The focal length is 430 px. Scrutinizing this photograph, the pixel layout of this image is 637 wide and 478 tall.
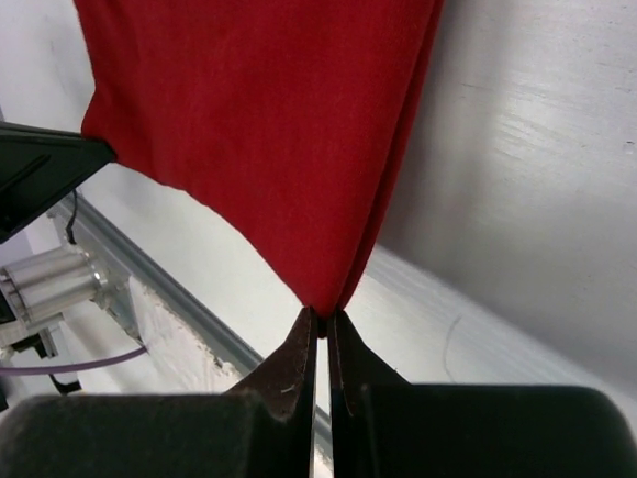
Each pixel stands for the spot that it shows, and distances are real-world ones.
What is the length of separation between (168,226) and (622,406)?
288 mm

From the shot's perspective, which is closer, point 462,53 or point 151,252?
point 462,53

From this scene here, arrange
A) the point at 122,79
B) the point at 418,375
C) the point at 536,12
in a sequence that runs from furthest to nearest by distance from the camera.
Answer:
the point at 122,79, the point at 418,375, the point at 536,12

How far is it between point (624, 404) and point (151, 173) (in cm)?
27.0

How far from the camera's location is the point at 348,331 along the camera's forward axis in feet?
0.38

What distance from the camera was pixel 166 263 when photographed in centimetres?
35.2

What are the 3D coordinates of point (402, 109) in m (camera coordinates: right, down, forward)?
(0.026, -0.041, 0.138)

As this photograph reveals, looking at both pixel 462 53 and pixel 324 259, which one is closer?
pixel 462 53

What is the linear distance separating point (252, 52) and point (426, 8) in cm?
7.8

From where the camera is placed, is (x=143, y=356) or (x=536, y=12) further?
(x=143, y=356)

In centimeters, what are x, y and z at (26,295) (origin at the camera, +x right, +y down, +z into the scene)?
(-28.3, 5.4, 42.0)

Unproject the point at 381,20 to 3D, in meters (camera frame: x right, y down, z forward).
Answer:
(0.018, -0.063, 0.126)

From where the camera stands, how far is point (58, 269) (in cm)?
44.2

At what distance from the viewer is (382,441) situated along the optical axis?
0.108ft

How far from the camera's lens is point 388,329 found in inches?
7.79

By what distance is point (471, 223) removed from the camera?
14.6cm

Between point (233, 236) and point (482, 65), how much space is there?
0.18 m

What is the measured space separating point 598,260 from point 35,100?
0.50 m

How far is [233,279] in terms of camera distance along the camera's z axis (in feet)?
0.93

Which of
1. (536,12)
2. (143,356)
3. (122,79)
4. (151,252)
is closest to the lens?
(536,12)

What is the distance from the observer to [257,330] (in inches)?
11.21

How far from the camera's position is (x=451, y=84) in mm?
133

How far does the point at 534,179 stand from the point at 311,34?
8.6 centimetres
